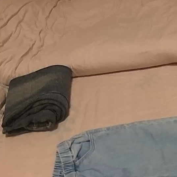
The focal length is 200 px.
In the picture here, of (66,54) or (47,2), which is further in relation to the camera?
(47,2)

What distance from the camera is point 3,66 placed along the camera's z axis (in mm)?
777

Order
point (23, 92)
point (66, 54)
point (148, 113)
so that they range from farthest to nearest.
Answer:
1. point (66, 54)
2. point (23, 92)
3. point (148, 113)

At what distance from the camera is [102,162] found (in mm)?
428

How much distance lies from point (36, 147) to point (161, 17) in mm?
695

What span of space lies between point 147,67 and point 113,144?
32.0 centimetres

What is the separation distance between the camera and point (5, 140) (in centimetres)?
59.2

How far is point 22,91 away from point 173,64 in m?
0.491

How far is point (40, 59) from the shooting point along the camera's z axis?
0.753 metres

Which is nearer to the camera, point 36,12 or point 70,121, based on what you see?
point 70,121

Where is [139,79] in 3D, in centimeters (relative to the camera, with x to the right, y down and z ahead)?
(15.6, -3.0, 62.8)

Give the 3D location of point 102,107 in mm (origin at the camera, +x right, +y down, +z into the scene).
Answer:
(40, 53, 575)

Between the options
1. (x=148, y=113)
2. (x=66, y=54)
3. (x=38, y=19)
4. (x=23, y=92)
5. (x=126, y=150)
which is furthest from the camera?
(x=38, y=19)

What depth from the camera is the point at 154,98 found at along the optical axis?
0.548m

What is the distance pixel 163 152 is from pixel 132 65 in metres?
0.331

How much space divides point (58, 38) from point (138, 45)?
15.11 inches

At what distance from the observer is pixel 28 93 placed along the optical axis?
0.598 m

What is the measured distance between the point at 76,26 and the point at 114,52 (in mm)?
373

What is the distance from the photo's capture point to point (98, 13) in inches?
39.83

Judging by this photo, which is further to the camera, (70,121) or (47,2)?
(47,2)

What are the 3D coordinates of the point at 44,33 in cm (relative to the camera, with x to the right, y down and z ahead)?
(-21.7, -26.3, 95.1)

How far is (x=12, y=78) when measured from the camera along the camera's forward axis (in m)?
0.755

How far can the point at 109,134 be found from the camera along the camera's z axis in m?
0.482
